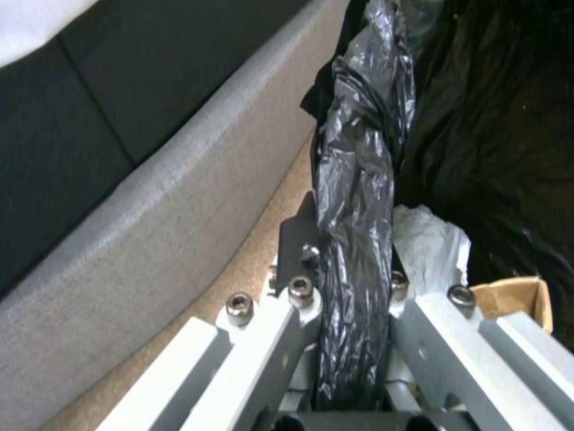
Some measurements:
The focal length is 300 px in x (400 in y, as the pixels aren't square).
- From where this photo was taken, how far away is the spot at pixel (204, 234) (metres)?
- 0.404 m.
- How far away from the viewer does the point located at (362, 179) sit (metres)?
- 0.105 m.
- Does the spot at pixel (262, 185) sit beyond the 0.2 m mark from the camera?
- Yes.
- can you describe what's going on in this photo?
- a robot gripper with silvery metal fingers is reaching down around a bunched-up strip of shiny black plastic. there's a grey fabric-covered edge with a dark surface to the left, and more black plastic to the right. some crumpled white material and a bit of brown cardboard-looking stuff sit near the gripper on the right, with a tan floor showing below.
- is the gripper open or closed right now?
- it's partly open, with the black plastic between its fingers.
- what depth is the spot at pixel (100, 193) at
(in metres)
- 0.311 m.
